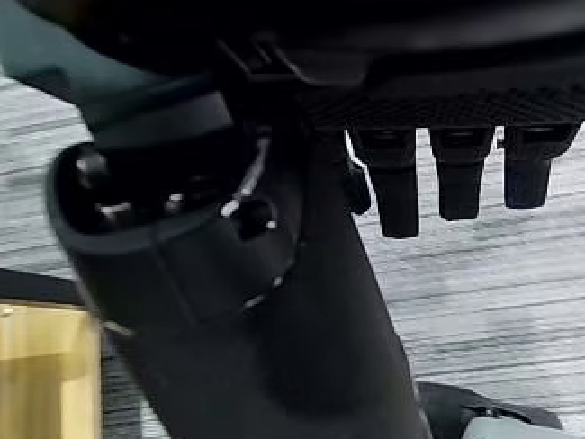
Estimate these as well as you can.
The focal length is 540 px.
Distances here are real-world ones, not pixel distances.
Between the spot at (440, 98) and the spot at (296, 402), the distance is 0.044 m.
Between the spot at (573, 108) and the spot at (175, 438), the distance is 0.071 m.
Between the spot at (76, 432) and the spot at (470, 38), the distance is 0.605 m.
The depth of the spot at (573, 108) is 0.065 m.
The camera is separated from the spot at (470, 38) by 0.049 m.
Depth-wise, of the spot at (76, 432) and the spot at (296, 402), the nearer is the spot at (296, 402).
